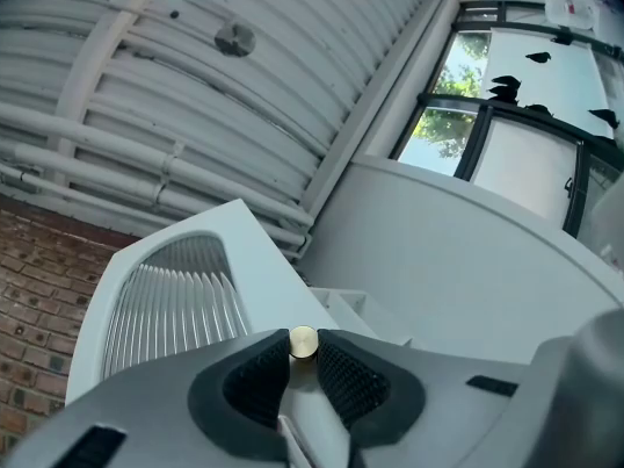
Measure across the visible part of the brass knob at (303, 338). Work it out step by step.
Real size ≈ 1.7 cm
Endpoints: (303, 326), (303, 358)
Size in pixels = 358 - 326 = 32 px
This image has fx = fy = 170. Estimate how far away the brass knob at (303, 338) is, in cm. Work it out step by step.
Depth = focal length * real size / size in pixels = 170 * 1.7 / 32 = 9.0 cm
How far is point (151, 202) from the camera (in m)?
0.692
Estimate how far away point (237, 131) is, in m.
1.053
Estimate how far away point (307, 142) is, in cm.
133.8
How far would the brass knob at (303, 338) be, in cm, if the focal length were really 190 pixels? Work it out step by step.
Depth = focal length * real size / size in pixels = 190 * 1.7 / 32 = 10.1 cm
